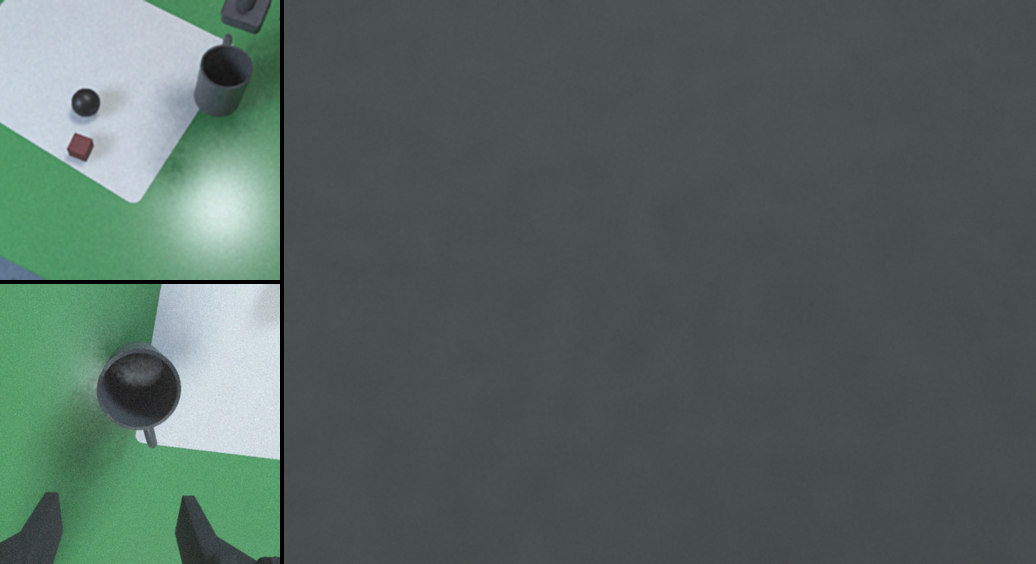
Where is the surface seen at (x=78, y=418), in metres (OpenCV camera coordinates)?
(-0.077, -0.007, 0.250)

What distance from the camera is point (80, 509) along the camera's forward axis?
319 millimetres

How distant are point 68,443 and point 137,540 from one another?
21.9 cm

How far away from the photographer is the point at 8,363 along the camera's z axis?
0.712 feet

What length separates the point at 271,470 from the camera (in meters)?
0.299

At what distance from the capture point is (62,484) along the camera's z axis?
0.967ft

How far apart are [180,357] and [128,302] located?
0.250ft

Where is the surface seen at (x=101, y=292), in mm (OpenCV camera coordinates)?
(-38, -127, 194)

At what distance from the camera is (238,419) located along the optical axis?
10.24 inches

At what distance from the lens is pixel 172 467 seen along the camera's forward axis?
11.38 inches

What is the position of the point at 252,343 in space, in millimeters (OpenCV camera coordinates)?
(116, -84, 222)

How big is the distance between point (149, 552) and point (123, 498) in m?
0.140

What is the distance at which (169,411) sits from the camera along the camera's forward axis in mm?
167

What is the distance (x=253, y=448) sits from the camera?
0.280m

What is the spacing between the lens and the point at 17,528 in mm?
333
